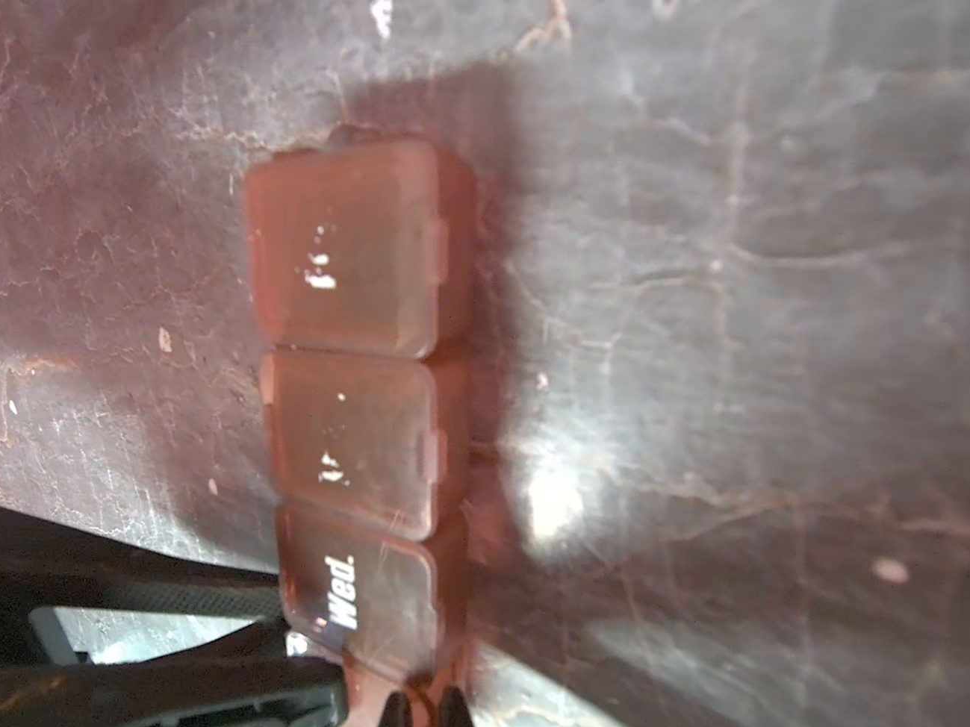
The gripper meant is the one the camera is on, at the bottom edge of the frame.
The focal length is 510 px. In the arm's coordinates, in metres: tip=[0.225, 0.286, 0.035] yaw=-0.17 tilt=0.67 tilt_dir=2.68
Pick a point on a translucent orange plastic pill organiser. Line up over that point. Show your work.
Translucent orange plastic pill organiser: pixel (353, 434)
Spot straight below the gripper: (475, 650)
Error right in the image ≈ -0.011 m
Error up in the image ≈ 0.051 m
Image right, in the arm's axes = (cos(yaw), sin(yaw)) = (cos(-0.17), sin(-0.17)) = (0.986, -0.169)
Image up, in the arm's axes = (-sin(yaw), cos(yaw)) = (0.169, 0.986)
Move = error right × image right + error up × image up = -0.011 × (0.986, -0.169) + 0.051 × (0.169, 0.986) = (-0.002, 0.052) m
Goal = tip + move = (0.225, 0.286) + (-0.002, 0.052) = (0.223, 0.338) m
Distance to move = √((-0.002)² + 0.052²) = 0.052 m
Lined up before the move (within 0.02 m)? 0.052 ≥ 0.02, so no
